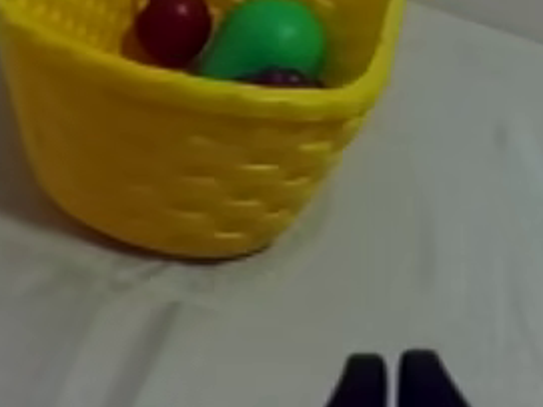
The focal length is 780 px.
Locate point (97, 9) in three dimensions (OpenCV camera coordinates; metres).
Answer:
(-0.102, -0.110, 0.430)

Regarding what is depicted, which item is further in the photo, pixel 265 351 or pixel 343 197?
pixel 343 197

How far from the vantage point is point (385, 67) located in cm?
32.1

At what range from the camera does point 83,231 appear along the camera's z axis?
14.57 inches

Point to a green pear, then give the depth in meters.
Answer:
(269, 35), 0.419 meters

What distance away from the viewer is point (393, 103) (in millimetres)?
515

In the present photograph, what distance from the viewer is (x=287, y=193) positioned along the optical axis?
1.089ft

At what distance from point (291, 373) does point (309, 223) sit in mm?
102

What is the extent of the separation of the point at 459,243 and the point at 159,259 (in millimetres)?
163

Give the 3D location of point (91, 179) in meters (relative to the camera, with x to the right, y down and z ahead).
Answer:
(-0.077, -0.010, 0.324)

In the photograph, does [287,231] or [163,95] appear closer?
[163,95]

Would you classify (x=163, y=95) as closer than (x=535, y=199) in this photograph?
Yes

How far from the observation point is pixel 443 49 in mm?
589

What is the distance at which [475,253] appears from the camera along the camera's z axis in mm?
410

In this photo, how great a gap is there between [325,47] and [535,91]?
0.683 ft

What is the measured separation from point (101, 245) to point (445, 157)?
0.23 m

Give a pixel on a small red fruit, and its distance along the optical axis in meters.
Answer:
(175,25), 0.448 meters

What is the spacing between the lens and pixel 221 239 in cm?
34.5

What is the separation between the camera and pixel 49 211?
37.6 centimetres
